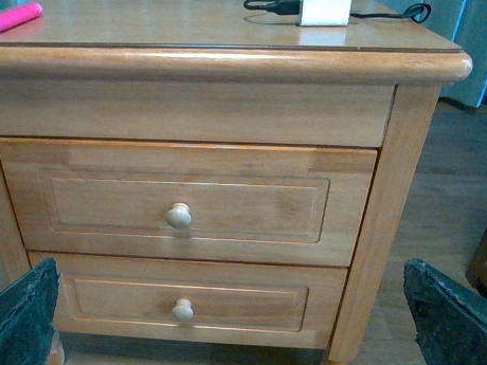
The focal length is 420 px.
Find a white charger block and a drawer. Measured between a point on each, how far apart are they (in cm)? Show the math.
White charger block: at (326, 2), depth: about 40.5 cm
Drawer: at (250, 203), depth: about 43.1 cm
Gap in the image plane: about 20.8 cm
Depth gap = 43.1 - 40.5 = 2.6 cm
Distance = sqrt(gap in the image plane^2 + depth gap^2) = sqrt(20.8^2 + 2.6^2) = 21.0 cm
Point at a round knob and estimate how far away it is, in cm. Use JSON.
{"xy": [178, 216], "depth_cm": 42.6}
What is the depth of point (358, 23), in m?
0.427
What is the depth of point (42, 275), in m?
0.092
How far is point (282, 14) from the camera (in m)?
0.431
